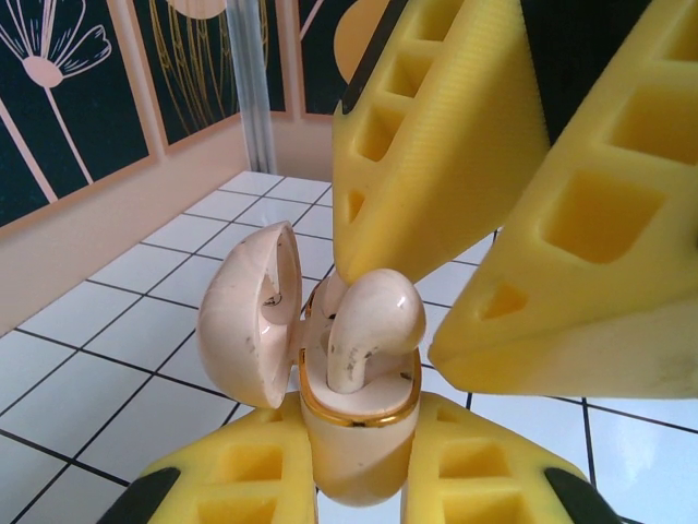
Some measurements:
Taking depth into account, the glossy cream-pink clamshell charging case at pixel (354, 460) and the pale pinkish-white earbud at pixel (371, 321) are 24 mm apart.
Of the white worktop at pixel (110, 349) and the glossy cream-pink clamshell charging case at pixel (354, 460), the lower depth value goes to the glossy cream-pink clamshell charging case.
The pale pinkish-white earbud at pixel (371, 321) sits 69 mm from the camera.
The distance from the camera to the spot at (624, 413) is 383 mm.
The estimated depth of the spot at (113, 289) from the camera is 546 mm.
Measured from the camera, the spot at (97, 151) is 552 mm away.
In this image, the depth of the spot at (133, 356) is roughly 450 mm.
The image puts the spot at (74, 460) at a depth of 353 mm.
